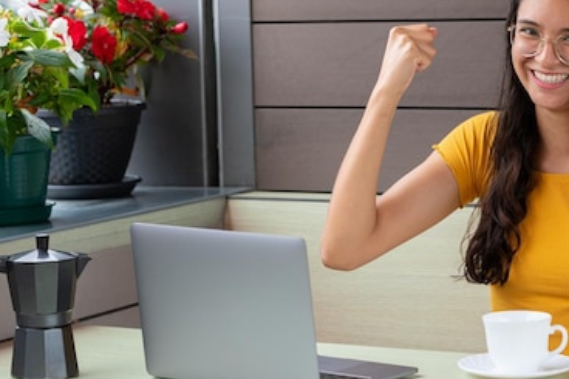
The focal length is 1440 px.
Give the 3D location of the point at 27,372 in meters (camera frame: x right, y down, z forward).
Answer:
(-0.36, 0.26, 2.07)

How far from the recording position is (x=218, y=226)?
318 centimetres

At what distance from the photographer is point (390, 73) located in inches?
93.6

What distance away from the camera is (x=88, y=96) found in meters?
2.81

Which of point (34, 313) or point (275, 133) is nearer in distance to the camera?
point (34, 313)

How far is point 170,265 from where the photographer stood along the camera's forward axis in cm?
198

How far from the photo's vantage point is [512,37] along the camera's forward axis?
2471 millimetres

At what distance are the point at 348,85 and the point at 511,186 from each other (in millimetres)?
813

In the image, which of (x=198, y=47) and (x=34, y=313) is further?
(x=198, y=47)

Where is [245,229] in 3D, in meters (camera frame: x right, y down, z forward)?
(-0.09, 0.09, 3.13)

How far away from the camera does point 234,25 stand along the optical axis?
10.6 feet

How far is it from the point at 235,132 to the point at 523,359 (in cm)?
145

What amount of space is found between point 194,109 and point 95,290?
27.8 inches

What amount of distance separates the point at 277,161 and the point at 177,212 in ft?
1.10

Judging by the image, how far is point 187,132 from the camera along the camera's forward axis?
3.30 meters

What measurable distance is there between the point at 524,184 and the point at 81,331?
2.55 ft

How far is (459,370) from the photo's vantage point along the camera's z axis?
2.00 m

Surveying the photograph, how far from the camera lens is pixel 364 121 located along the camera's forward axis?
2.42 metres

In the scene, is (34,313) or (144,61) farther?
(144,61)

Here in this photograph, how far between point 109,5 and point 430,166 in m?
0.92

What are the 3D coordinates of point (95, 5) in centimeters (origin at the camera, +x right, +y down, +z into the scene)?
(-41, -40, 311)
